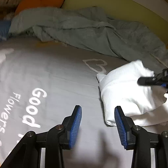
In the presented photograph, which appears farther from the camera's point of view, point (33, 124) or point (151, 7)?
point (151, 7)

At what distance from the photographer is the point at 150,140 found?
5.5 centimetres

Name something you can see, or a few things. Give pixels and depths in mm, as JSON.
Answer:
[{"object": "grey bedsheet", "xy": [48, 74], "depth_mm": 281}]

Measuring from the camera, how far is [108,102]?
0.20 metres

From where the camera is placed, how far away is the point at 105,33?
0.54 meters

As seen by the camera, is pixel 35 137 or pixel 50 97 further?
pixel 50 97

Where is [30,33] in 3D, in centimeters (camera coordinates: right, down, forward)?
(-34.8, -30.6, 51.2)

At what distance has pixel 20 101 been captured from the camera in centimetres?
18.3

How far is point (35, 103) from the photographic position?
0.636ft

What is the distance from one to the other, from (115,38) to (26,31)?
0.56 meters

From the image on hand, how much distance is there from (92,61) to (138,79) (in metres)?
0.27

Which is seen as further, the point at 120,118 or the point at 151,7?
the point at 151,7

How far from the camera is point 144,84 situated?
18.3cm

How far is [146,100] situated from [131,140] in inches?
5.63

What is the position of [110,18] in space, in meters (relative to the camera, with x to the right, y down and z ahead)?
(0.248, -0.665, 0.848)

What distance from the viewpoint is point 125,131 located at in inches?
2.72

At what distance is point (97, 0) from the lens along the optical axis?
77.0 cm

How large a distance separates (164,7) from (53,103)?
5.046 feet
